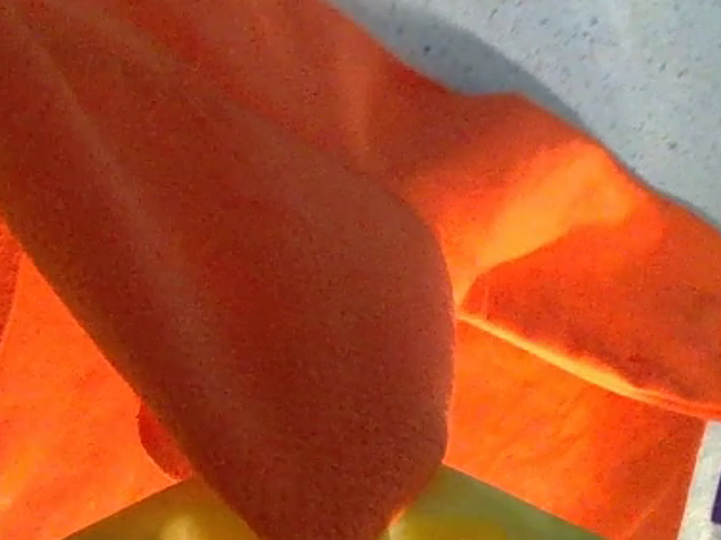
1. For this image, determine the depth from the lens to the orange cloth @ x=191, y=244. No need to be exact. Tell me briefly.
13 cm or so.
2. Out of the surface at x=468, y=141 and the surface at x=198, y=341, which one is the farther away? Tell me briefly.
The surface at x=468, y=141.
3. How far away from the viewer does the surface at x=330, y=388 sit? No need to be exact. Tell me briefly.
Depth: 10 cm.
